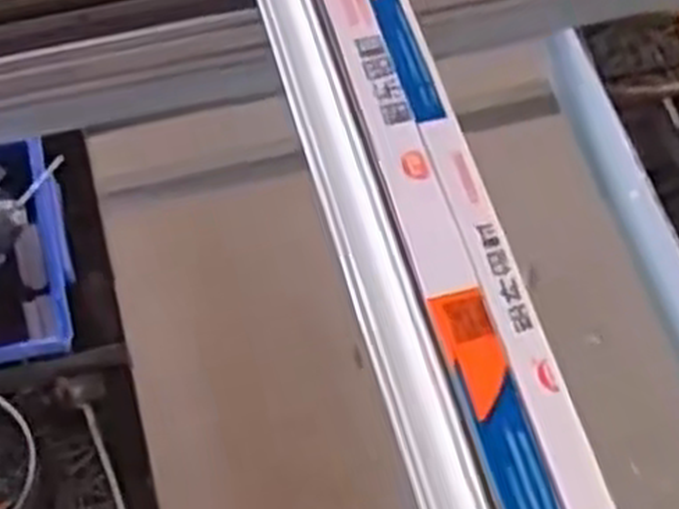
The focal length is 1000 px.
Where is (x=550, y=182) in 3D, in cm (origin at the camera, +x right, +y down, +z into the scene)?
(27.4, -9.4, 135.9)

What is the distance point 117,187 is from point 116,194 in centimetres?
1.5

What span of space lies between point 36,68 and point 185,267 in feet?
1.86

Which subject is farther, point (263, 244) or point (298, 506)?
point (298, 506)

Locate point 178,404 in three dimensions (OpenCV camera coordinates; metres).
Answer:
(-0.224, 0.209, 1.378)

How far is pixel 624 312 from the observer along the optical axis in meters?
1.46

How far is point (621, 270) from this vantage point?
4.697ft

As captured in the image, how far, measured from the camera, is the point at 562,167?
1343 millimetres

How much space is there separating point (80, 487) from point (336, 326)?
1.663 feet

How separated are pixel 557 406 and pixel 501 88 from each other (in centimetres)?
81.8

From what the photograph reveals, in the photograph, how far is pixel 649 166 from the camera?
106.3 centimetres

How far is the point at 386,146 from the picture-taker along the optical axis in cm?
54.2

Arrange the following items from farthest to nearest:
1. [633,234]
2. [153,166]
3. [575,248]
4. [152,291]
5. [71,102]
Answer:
[575,248]
[152,291]
[153,166]
[633,234]
[71,102]

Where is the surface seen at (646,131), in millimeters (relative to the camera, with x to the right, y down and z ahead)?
(310, -126, 1069)

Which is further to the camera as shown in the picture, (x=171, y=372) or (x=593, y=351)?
(x=593, y=351)

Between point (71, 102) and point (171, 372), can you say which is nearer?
point (71, 102)

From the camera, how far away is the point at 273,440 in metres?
1.40

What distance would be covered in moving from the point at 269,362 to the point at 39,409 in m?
0.47

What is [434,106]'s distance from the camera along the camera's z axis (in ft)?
1.88

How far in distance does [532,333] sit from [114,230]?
83.0cm

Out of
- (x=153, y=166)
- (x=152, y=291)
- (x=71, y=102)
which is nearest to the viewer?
(x=71, y=102)

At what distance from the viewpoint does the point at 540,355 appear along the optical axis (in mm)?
491

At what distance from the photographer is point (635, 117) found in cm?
107.0
